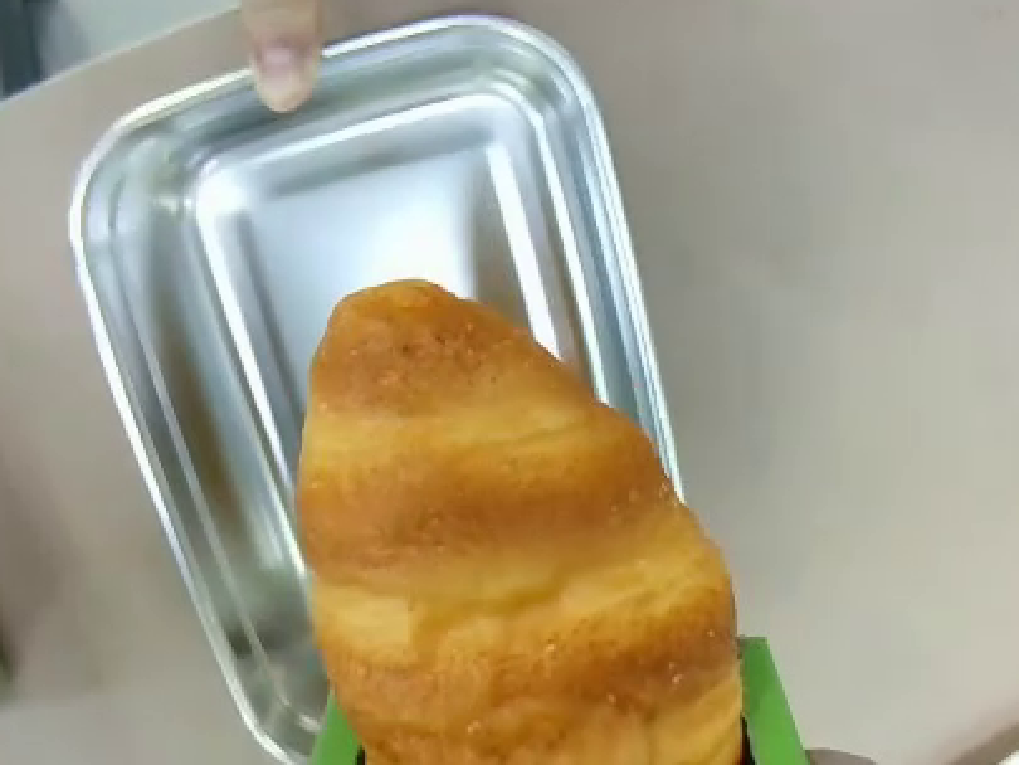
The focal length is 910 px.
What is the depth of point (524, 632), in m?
0.10
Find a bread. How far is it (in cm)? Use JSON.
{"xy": [512, 653], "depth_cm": 10.5}
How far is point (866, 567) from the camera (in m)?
0.28
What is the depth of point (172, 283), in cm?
24.1
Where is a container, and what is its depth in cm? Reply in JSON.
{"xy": [162, 222], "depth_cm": 23.3}
